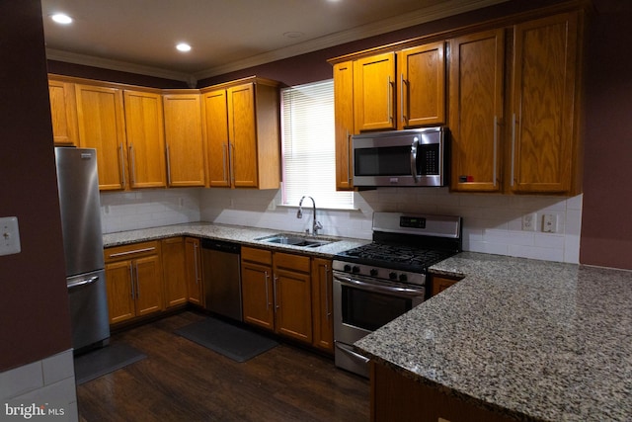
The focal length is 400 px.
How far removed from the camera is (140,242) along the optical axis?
3.86m

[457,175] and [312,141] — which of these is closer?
[457,175]

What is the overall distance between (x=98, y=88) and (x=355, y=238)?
2.83 metres

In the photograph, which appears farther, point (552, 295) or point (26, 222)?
point (552, 295)

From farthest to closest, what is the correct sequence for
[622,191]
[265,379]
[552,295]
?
[265,379] → [622,191] → [552,295]

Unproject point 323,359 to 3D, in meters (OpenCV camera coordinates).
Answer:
(0.06, 1.19, 3.18)

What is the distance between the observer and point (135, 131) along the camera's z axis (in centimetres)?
409

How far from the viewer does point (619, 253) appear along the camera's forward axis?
2393 mm

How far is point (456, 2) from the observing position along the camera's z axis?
283cm

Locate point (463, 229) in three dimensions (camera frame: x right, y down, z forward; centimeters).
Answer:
(110, 14, 296)

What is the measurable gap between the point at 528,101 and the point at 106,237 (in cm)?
382

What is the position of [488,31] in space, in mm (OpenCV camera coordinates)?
(1058, -1103, 2436)

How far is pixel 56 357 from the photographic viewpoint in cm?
136

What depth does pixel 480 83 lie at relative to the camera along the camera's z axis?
2.50 metres

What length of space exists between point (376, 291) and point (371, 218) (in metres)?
0.88

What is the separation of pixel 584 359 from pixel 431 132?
1680 mm

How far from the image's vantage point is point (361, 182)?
304 cm

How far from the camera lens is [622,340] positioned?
140cm

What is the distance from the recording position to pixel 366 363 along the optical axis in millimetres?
2805

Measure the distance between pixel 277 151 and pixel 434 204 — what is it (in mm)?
1758

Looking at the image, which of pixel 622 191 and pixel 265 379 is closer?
pixel 622 191

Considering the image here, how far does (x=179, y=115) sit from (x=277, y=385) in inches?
117

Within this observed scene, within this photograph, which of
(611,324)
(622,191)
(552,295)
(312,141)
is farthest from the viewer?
(312,141)
